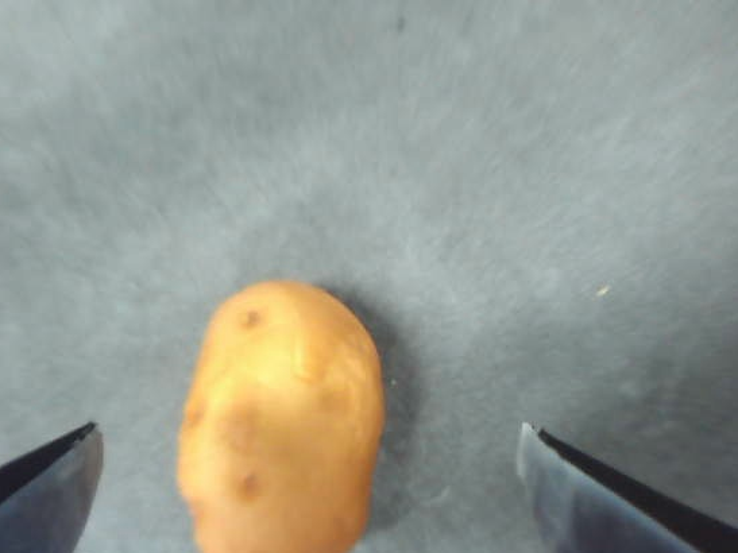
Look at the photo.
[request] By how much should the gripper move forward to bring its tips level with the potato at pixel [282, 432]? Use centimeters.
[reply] The potato at pixel [282, 432] is 3.5 centimeters ahead.
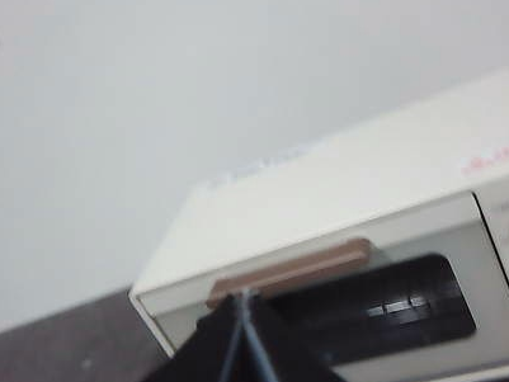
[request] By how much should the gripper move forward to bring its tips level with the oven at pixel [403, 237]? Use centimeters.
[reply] The oven at pixel [403, 237] is 26.6 centimeters ahead.
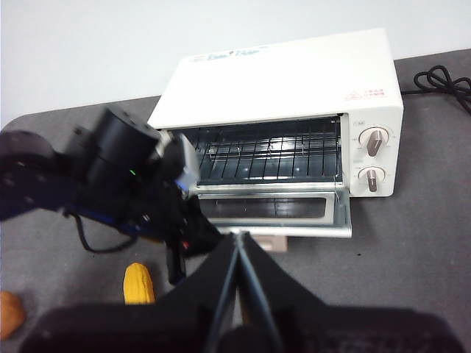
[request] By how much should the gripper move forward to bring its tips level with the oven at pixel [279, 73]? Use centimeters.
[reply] The oven at pixel [279, 73] is 42.2 centimeters ahead.
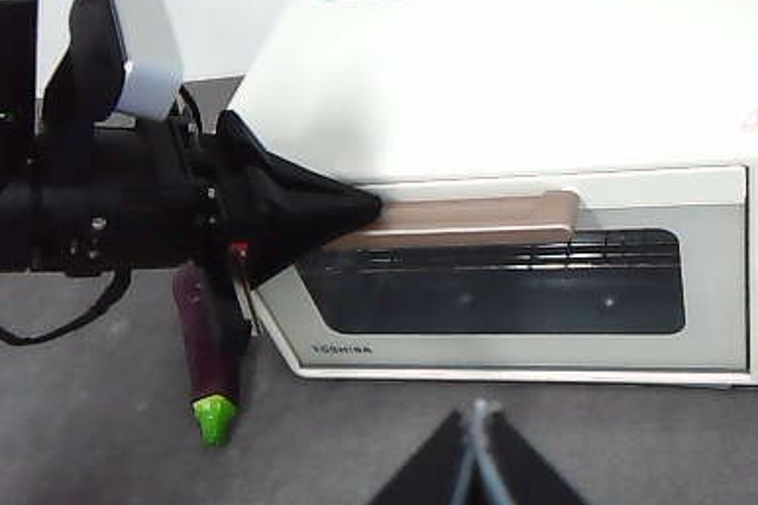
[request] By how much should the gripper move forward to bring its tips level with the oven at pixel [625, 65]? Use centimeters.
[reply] The oven at pixel [625, 65] is 36.0 centimeters ahead.
